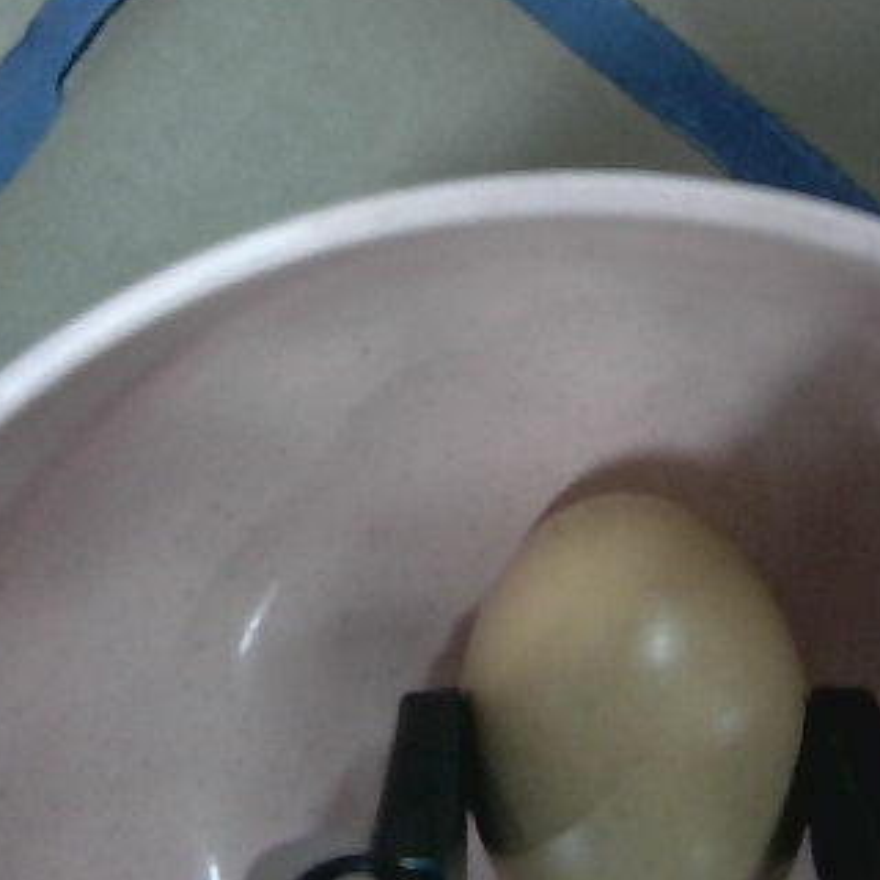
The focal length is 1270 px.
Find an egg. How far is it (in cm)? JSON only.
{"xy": [633, 683], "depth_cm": 13.6}
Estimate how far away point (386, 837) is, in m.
0.123
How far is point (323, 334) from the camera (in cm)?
13.9
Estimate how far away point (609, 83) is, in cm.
16.6
